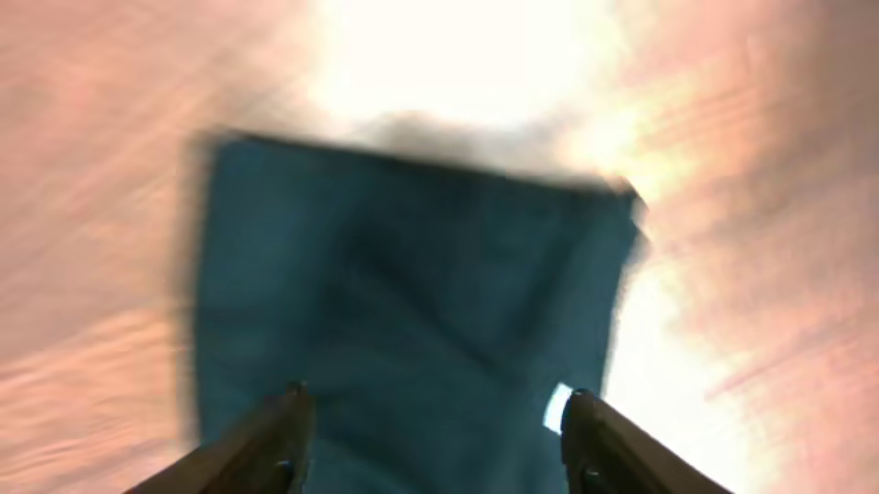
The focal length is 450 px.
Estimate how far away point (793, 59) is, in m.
0.218
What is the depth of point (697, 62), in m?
0.218
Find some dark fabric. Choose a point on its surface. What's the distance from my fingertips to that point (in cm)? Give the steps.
Where the fingertips would meet: at (436, 406), depth ≈ 9.5 cm
Dark fabric: at (407, 283), depth ≈ 24.4 cm
Forward = object depth - fingertip depth = 24.4 - 9.5 = 14.9 cm
Right of the fingertips ≈ -1.8 cm
Down from the fingertips ≈ -1.5 cm
Total distance = √(forward² + right² + down²) = √(14.9² + (-1.8)² + (-1.5)²) = 15.1 cm
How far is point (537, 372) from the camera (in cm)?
25.8
